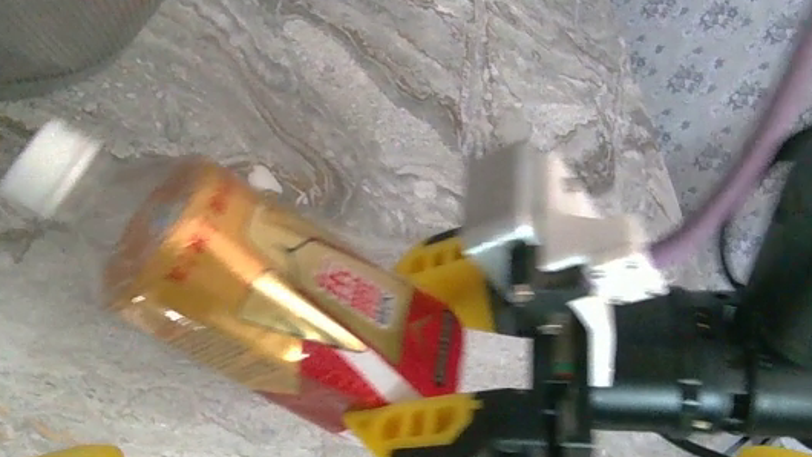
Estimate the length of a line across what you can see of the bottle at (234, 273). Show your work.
True size ≈ 6.3 cm
Endpoints: (188, 355), (275, 203)
Size in the image = √((275 − 188)² + (355 − 203)²) = 175 px
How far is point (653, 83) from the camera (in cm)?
84.9
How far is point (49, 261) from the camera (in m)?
0.266
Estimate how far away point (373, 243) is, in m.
0.398
